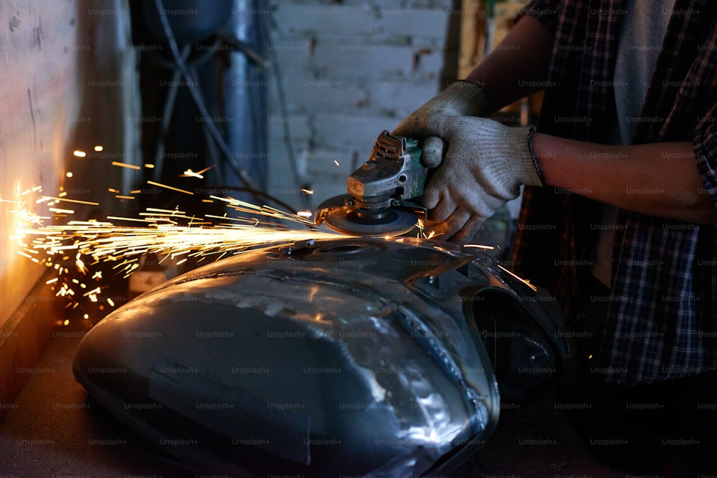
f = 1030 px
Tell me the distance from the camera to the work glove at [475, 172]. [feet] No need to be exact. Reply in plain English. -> In this image, the depth of the work glove at [475, 172] is roughly 4 feet.
